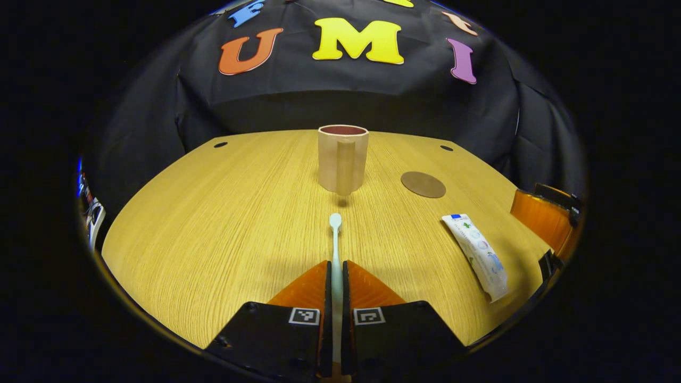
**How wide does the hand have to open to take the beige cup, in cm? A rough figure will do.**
7 centimeters

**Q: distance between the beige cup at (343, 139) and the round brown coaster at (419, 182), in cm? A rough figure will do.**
18 centimeters

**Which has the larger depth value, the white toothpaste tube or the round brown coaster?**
the round brown coaster

